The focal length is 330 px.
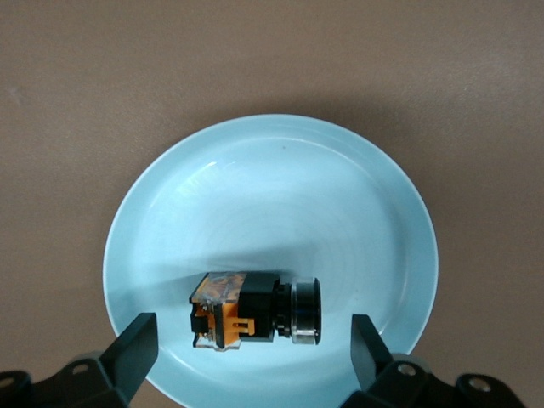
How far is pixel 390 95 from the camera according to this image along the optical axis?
0.600ft

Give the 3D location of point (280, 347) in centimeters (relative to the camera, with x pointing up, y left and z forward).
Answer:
(-8.8, -0.3, 20.6)

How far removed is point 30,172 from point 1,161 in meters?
0.015

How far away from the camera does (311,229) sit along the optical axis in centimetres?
19.1

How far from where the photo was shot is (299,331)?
16.5 centimetres

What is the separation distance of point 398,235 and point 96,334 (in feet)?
0.634

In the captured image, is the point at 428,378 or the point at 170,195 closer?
the point at 428,378

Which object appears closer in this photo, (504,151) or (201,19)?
(201,19)

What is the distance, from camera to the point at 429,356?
220 mm

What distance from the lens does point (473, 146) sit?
19.2 cm

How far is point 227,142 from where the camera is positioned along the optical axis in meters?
0.173

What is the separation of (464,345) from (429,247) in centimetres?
8.9

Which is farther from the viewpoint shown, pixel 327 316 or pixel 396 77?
pixel 327 316

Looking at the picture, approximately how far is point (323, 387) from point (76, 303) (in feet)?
0.531

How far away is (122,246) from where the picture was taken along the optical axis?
0.582 ft

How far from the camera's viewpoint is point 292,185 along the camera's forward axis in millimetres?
184

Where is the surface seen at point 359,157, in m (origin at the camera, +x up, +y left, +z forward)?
(0.027, -0.046, 0.176)

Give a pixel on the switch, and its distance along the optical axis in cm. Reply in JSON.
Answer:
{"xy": [254, 308], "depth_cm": 16.4}
